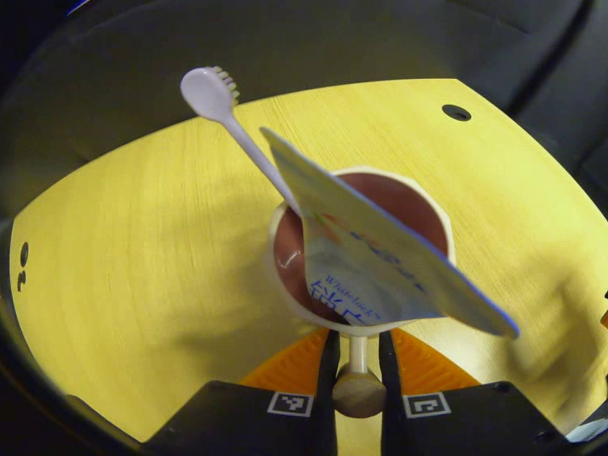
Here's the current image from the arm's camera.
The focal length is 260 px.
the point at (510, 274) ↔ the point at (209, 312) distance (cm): 26
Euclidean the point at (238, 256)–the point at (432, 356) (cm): 17
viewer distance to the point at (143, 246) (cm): 22
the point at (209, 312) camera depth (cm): 19
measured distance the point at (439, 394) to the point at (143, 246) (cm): 26
